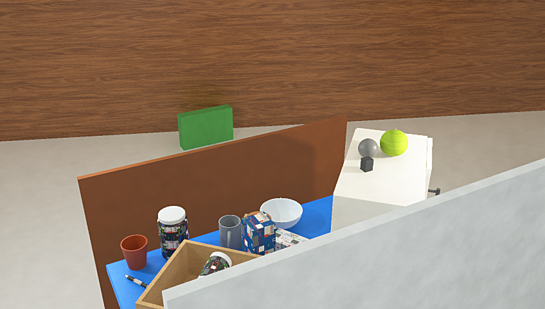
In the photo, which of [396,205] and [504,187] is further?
[396,205]

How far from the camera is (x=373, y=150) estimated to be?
4.520ft

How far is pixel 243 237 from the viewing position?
4.600 feet

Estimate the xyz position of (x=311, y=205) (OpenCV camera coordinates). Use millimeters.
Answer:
(139, 183, 1774)

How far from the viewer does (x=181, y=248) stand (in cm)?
137.3

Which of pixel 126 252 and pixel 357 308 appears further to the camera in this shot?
pixel 126 252

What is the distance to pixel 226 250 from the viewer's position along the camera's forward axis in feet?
4.477

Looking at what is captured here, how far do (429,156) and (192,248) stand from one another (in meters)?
0.725

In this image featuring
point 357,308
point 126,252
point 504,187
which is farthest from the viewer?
point 126,252

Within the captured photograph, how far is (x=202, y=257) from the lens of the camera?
1403 mm

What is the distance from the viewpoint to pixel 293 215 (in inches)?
66.60

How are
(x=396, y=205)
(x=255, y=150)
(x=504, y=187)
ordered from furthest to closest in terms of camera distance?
1. (x=255, y=150)
2. (x=396, y=205)
3. (x=504, y=187)

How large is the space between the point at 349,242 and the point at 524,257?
0.514 m

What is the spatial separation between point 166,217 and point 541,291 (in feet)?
3.251

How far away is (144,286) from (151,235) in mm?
438

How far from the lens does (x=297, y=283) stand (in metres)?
0.721

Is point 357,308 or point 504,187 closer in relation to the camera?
point 357,308

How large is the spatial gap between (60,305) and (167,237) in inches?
40.52

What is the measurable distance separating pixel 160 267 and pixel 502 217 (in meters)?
0.970

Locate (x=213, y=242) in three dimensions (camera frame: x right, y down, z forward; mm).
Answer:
(-188, 281, 1587)

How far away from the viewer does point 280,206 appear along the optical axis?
5.629 ft

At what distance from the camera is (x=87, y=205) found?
165.0 cm

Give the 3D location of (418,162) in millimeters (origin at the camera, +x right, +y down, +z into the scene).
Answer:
(408, 23, 1390)
